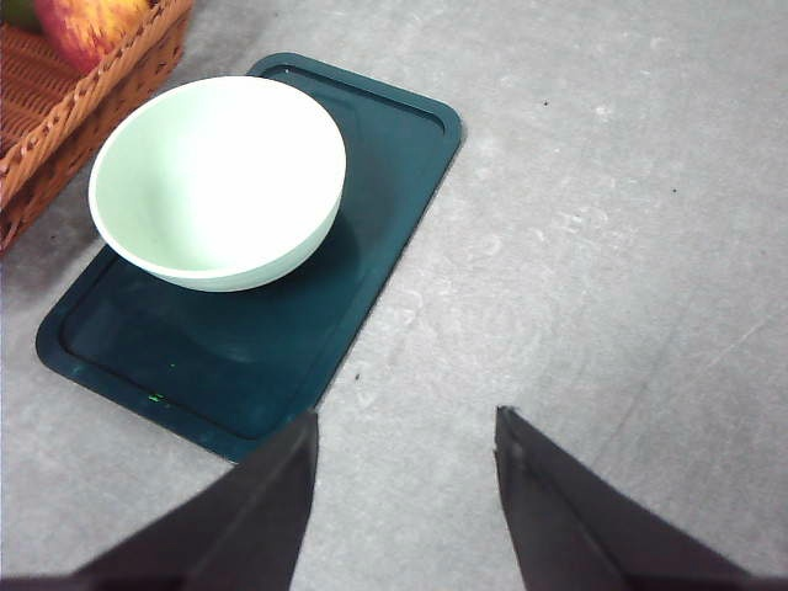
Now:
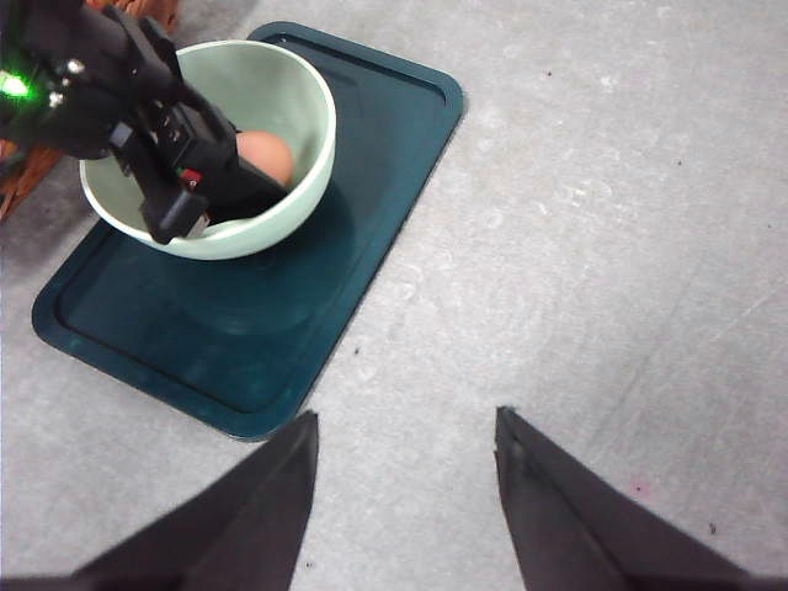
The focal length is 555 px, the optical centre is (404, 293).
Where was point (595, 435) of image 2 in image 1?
[594, 461]
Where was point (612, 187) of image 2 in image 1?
[608, 214]
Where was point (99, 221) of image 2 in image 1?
[103, 247]
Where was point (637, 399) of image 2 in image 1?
[635, 425]
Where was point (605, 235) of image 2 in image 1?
[602, 262]
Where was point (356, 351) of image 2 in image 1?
[356, 377]
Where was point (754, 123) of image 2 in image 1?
[746, 151]
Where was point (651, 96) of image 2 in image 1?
[646, 125]
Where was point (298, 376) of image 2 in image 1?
[299, 402]
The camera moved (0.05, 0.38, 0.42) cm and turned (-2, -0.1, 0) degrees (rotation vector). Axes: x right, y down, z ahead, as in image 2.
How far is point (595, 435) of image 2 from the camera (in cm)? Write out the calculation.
Match in image 1: (594, 461)
Lens distortion: small
Corrected for the turn = (594, 461) rotated by (2, 0.1, 0) degrees = (593, 440)
Shift in y = 440 - 435 = 5 px, too small to triangulate
Estimated depth ≈ 28.9 cm
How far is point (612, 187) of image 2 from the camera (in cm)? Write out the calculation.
Match in image 1: (608, 214)
Lens distortion: small
Corrected for the turn = (608, 214) rotated by (2, 0.1, 0) degrees = (610, 194)
Shift in y = 194 - 187 = 7 px, too small to triangulate
Estimated depth ≈ 35.3 cm
